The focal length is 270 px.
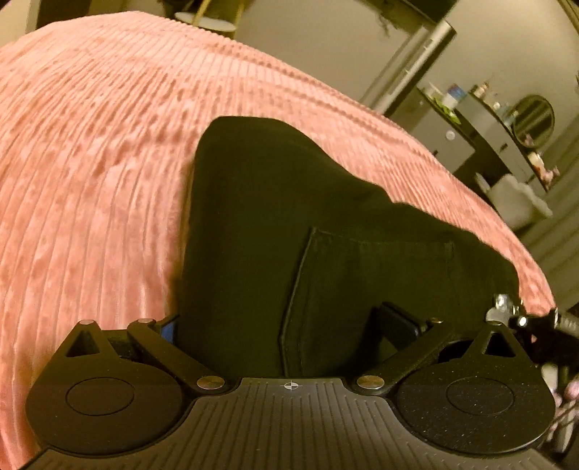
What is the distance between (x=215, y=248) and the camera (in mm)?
122

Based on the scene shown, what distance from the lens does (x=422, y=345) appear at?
3.01 inches

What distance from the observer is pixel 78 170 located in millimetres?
137

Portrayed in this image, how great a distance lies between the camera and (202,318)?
108 mm

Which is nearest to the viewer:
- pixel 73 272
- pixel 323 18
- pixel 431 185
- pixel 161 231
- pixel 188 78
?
pixel 73 272

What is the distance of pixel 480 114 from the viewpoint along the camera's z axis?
1.162 meters

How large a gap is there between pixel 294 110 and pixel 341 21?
1543mm

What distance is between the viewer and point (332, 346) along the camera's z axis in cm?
13.1

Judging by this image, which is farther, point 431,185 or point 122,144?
point 431,185

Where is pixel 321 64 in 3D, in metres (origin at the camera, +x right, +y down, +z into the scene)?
(0.204, -1.126, 1.480)

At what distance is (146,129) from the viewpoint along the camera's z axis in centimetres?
18.2

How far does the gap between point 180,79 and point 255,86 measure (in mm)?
99

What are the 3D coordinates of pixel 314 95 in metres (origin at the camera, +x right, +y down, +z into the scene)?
(0.037, -0.222, 0.374)

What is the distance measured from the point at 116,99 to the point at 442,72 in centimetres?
179.0

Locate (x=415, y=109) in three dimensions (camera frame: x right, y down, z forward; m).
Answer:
(0.701, -0.730, 1.281)

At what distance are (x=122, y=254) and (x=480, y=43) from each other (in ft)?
6.515

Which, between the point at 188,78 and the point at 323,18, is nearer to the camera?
the point at 188,78

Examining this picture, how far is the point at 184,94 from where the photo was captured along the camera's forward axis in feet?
0.747

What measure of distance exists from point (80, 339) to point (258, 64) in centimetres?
41.9

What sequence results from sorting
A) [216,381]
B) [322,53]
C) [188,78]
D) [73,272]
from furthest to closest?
1. [322,53]
2. [188,78]
3. [73,272]
4. [216,381]

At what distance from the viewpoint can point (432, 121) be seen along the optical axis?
1217mm

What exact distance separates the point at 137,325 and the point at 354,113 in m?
0.427

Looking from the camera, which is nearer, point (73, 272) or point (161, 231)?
point (73, 272)
